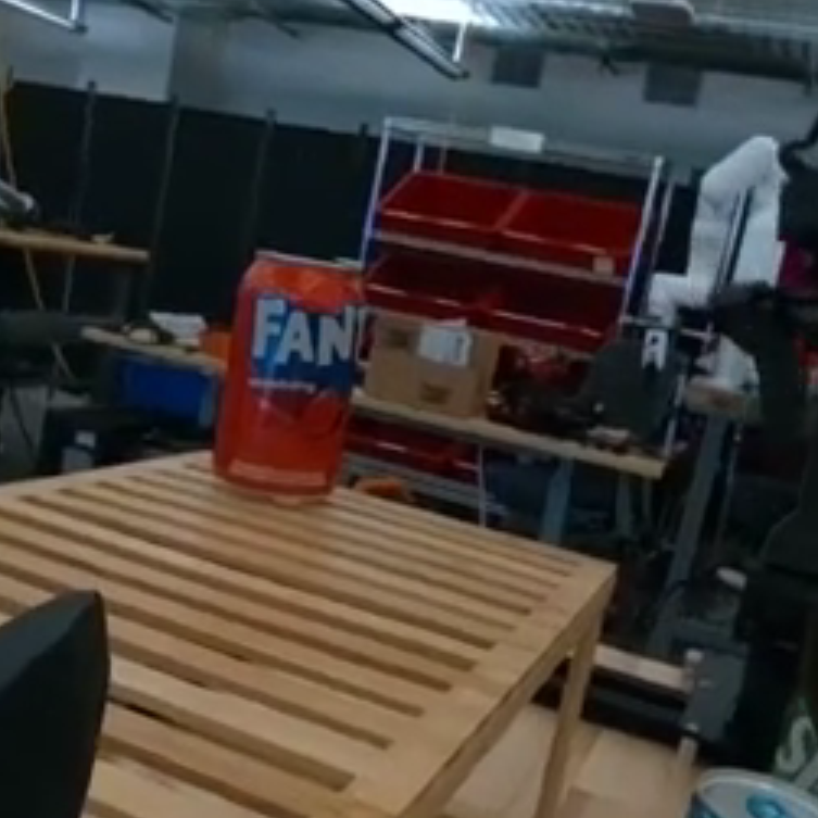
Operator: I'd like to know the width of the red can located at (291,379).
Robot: approx. 7 cm
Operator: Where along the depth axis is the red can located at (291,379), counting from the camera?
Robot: approx. 52 cm
